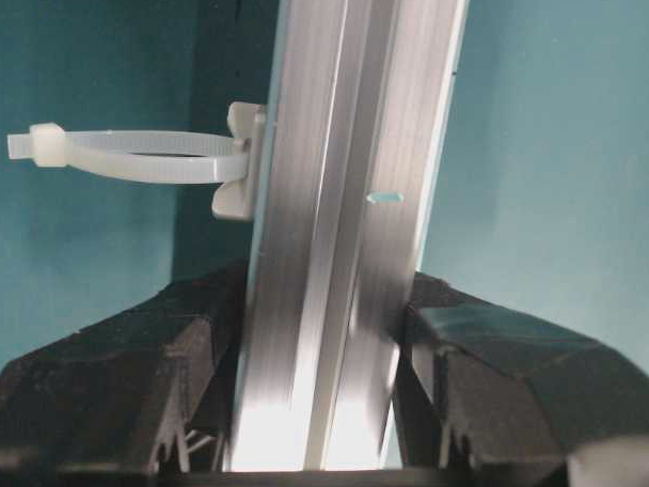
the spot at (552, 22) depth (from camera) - 165 millimeters.
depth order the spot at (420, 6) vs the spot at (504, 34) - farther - The spot at (504, 34).
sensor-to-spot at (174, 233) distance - 176 millimeters.
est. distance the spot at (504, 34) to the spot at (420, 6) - 63 millimeters.
